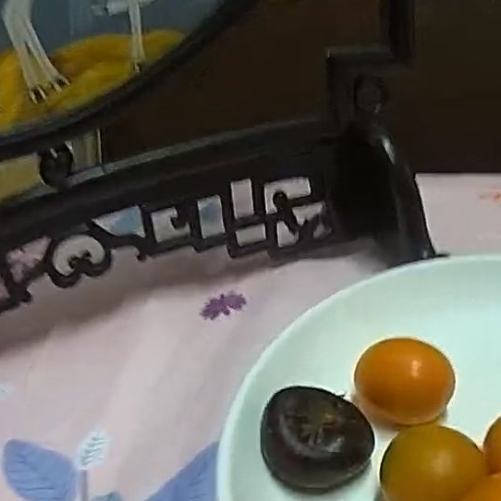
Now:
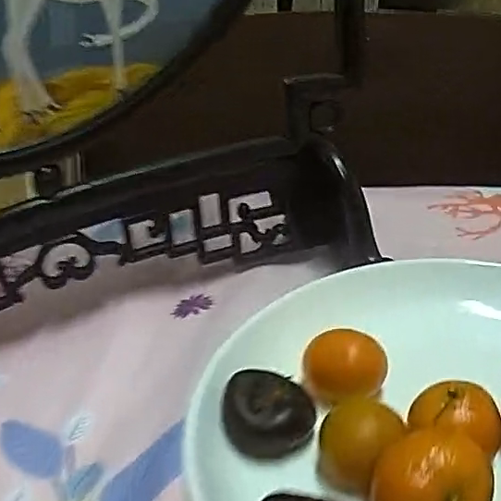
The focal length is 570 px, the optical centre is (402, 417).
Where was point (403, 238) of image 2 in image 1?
[455, 230]
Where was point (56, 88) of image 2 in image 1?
[65, 60]
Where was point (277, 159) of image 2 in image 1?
[318, 141]
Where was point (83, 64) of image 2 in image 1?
[96, 32]
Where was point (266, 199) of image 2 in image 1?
[305, 186]
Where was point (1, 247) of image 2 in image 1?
[6, 241]
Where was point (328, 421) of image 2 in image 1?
[392, 452]
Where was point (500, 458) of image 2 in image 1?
out of view
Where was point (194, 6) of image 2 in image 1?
out of view
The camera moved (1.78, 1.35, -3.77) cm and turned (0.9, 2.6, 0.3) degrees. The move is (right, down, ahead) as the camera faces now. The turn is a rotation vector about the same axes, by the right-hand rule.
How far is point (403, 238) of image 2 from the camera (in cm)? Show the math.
In image 1: (455, 230)
Lens distortion: too large to triangulate
Depth ≈ 42.5 cm
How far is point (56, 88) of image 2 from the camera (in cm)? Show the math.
In image 1: (65, 60)
Lens distortion: too large to triangulate
Depth ≈ 22.6 cm
